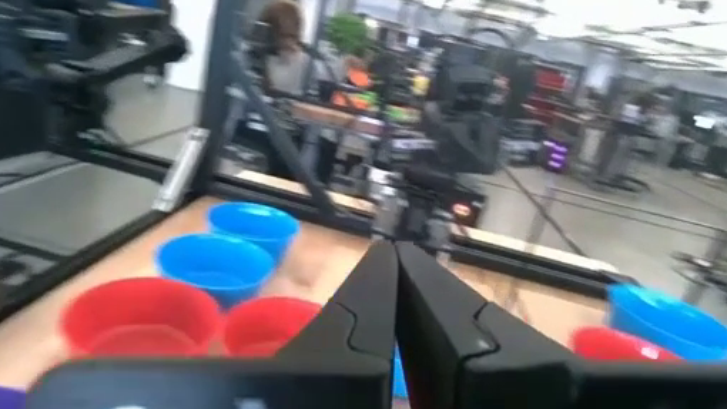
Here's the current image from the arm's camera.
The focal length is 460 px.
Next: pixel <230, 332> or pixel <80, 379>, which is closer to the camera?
pixel <80, 379>
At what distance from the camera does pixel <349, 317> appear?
6.8 centimetres
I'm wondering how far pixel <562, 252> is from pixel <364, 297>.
79.3 centimetres
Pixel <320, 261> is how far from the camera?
60.4 centimetres
